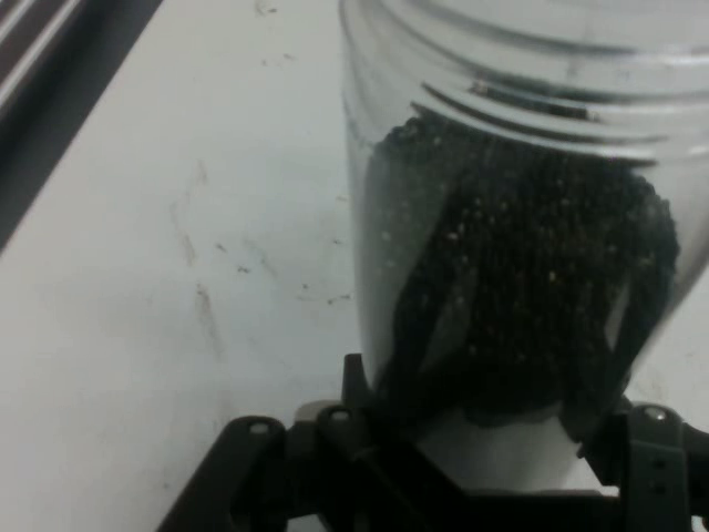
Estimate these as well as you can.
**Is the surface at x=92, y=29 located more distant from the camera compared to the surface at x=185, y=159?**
Yes.

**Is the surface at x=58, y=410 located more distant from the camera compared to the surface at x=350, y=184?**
No.

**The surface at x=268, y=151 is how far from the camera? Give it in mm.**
312

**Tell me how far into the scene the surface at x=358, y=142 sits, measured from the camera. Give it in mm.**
314

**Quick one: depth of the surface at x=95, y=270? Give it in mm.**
276

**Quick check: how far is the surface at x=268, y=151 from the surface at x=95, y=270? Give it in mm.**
93

